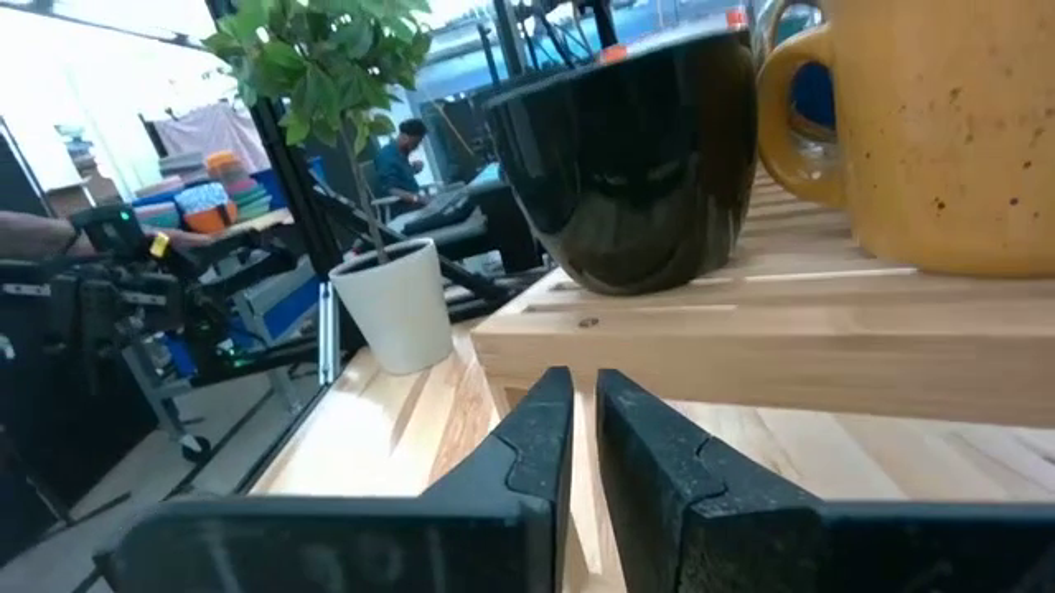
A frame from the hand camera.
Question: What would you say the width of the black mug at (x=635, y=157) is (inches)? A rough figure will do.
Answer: 4

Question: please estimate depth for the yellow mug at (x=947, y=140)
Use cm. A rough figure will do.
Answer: 16

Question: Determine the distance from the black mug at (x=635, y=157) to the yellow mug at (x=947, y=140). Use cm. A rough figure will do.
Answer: 9

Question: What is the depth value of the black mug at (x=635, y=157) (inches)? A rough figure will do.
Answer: 8

